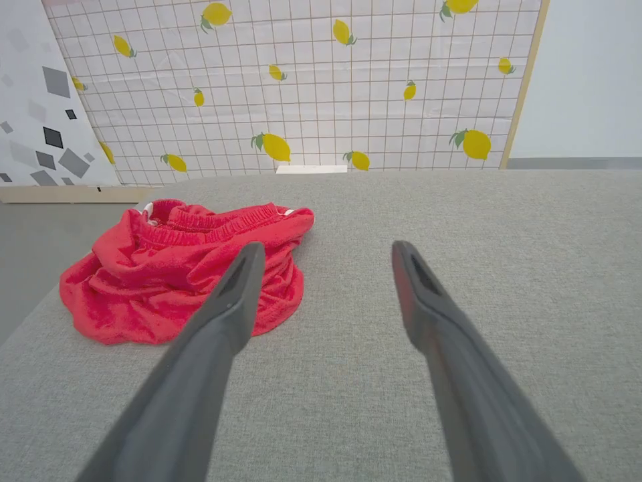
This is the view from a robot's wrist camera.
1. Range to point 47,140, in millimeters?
1031
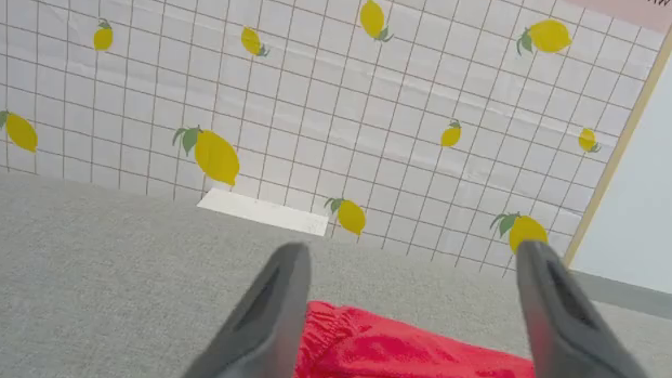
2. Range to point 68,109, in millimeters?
967
